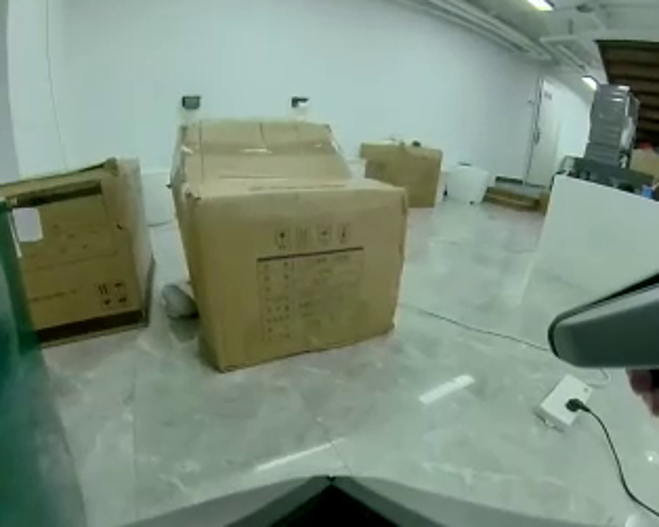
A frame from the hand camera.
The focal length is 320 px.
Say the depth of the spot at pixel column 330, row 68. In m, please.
Around 3.110 meters

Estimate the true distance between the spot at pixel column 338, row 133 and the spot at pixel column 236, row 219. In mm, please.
Around 3052 millimeters

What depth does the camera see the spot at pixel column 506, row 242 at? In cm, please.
Around 225.3 centimeters

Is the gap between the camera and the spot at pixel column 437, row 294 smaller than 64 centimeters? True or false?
False

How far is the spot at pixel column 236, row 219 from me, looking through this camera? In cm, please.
Around 65.8 centimeters

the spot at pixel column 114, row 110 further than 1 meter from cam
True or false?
True

